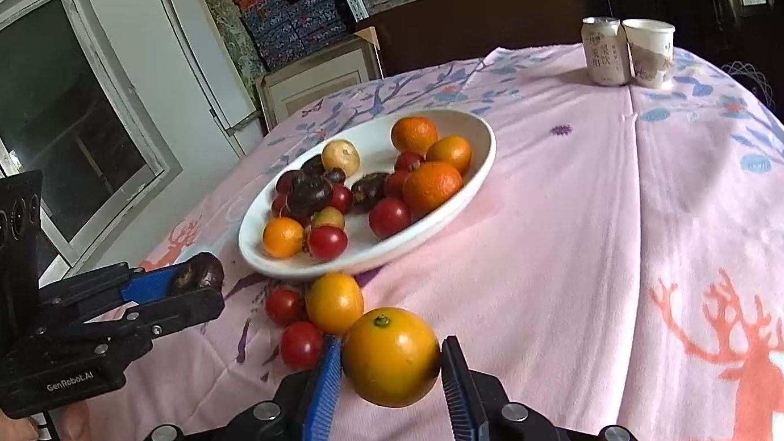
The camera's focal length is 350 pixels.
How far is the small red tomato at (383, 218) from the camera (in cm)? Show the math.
Actual size: about 3.1 cm
Opposite edges: (370, 227), (406, 206)
Size in the image = sqrt((406 - 370)^2 + (227 - 206)^2) = 42 px
Distance from the camera = focal length * actual size / size in the image = 350 * 3.1 / 42 = 25.8 cm
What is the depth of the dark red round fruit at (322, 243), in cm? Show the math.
Actual size: about 3.2 cm
Opposite edges: (307, 243), (347, 243)
Size in the image = 347 - 307 = 40 px
Distance from the camera = focal length * actual size / size in the image = 350 * 3.2 / 40 = 28.0 cm
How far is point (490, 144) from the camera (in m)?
0.267
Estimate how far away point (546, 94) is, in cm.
39.5
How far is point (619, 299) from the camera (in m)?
0.166
